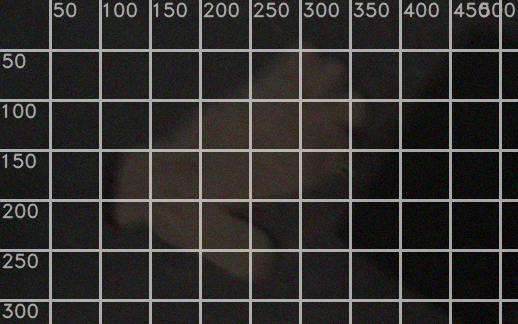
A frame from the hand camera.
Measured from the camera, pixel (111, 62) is 19.8 in away.
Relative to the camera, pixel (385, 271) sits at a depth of 9.9 in.
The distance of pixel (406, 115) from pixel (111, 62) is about 13.0 in.
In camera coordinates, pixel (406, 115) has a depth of 12.0 in.
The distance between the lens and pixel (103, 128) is 18.1 in.
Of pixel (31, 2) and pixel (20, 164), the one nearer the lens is pixel (20, 164).
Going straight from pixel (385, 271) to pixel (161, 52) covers 12.6 in.
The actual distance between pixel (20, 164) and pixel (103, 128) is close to 4.0 in.
